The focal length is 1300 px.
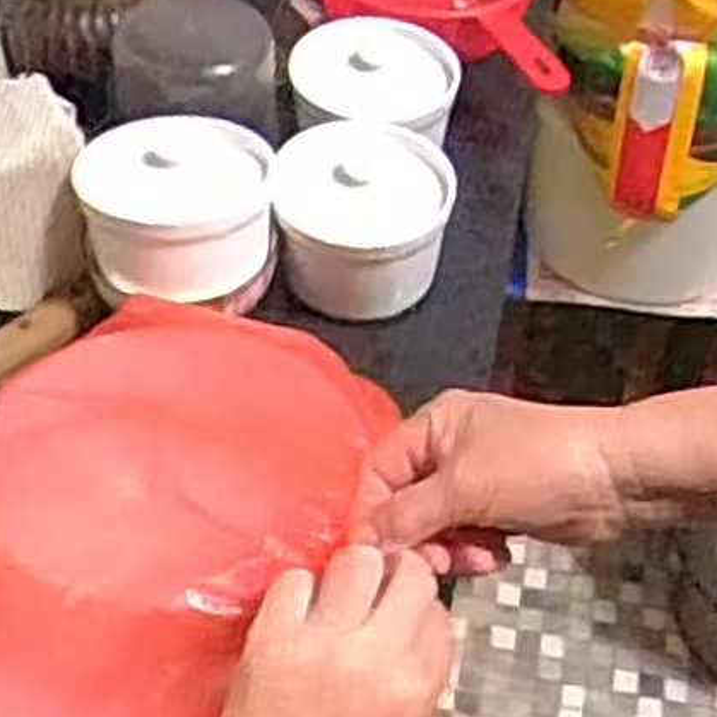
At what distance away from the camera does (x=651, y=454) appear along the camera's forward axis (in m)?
0.52

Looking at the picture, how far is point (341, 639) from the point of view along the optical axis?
486 millimetres

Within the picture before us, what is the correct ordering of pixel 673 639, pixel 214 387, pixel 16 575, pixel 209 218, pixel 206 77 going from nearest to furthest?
pixel 16 575, pixel 214 387, pixel 209 218, pixel 206 77, pixel 673 639

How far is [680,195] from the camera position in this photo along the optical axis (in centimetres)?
116.8

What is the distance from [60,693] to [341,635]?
0.394 ft

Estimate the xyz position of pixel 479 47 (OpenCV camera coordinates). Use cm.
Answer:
(8.3, -21.4, 88.1)

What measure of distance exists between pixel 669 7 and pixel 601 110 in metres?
0.11

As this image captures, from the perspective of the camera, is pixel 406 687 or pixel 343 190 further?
pixel 343 190

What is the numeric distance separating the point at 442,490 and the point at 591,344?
1.16 m

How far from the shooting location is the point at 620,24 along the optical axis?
43.08 inches

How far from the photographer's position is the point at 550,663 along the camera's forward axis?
1.50 meters

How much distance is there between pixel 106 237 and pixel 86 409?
14.8 cm

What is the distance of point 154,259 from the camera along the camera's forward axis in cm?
72.8

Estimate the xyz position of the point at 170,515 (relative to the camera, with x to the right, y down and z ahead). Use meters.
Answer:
(-0.078, 0.065, 0.556)

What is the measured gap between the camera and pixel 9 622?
1.763ft

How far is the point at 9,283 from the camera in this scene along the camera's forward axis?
77.0cm

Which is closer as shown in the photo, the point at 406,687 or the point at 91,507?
the point at 406,687

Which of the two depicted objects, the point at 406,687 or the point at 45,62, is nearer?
the point at 406,687

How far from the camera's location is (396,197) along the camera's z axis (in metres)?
0.77

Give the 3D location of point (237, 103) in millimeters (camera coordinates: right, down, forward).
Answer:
(-75, -157, 802)

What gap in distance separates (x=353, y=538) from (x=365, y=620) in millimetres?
62

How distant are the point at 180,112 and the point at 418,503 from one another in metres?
0.35

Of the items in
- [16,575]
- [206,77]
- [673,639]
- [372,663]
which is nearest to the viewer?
[372,663]
